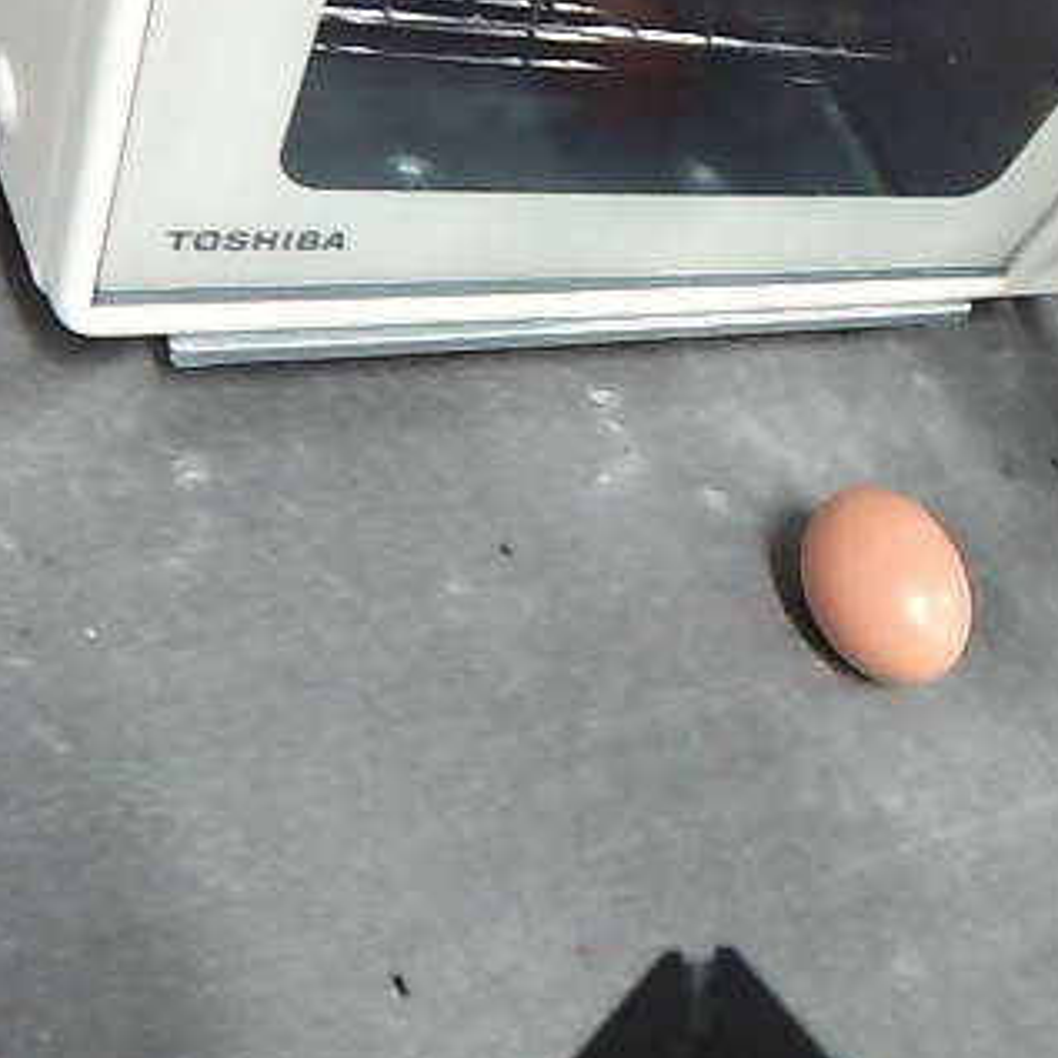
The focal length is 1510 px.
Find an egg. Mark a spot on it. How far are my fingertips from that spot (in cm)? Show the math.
Where the fingertips would meet: at (714, 990), depth ≈ 12.3 cm
Egg: at (889, 592), depth ≈ 41.2 cm
Ahead = object depth − fingertip depth = 41.2 − 12.3 = 28.9 cm
Right of the fingertips ≈ 5.0 cm
Down from the fingertips ≈ -3.9 cm
Distance = √(ahead² + right² + down²) = √(28.9² + 5.0² + (-3.9)²) = 29.6 cm
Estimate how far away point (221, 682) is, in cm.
34.3
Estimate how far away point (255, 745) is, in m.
0.338
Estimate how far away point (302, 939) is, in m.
0.320
